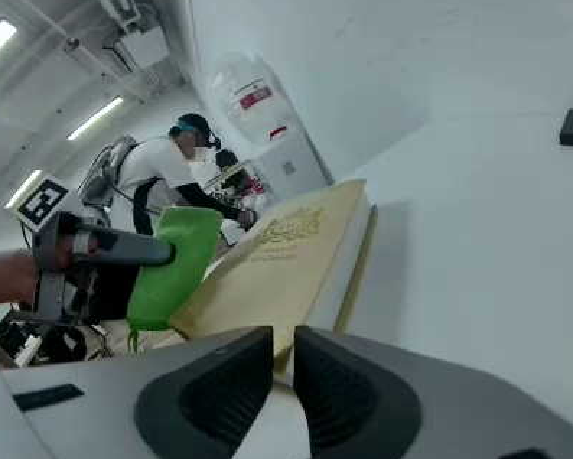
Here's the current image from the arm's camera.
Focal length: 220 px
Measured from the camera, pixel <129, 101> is 361.9 centimeters away.
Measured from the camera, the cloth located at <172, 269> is 21.3 centimeters away.
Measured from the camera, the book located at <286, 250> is 20.0 centimeters away.
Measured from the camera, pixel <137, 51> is 208.4 centimeters away.
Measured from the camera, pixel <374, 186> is 32.5 centimeters away.
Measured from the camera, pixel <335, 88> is 65.4 centimeters away.
